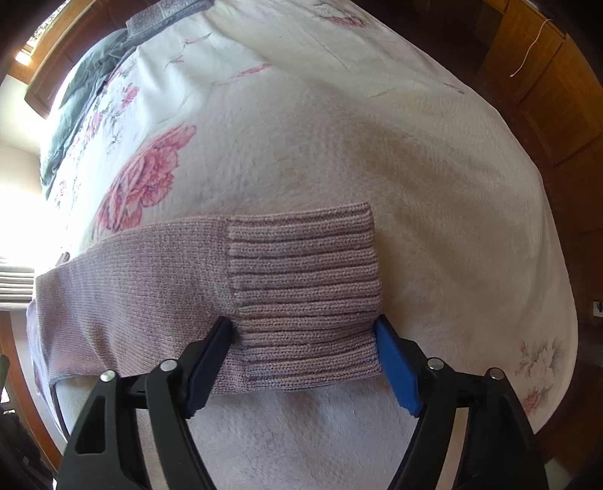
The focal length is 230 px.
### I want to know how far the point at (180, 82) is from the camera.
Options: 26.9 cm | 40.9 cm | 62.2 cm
26.9 cm

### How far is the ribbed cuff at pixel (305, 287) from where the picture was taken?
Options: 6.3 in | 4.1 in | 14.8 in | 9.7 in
4.1 in

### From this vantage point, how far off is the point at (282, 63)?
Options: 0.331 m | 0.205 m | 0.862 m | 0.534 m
0.331 m

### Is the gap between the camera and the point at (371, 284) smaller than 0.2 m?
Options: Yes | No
Yes

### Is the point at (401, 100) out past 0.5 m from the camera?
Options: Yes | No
No

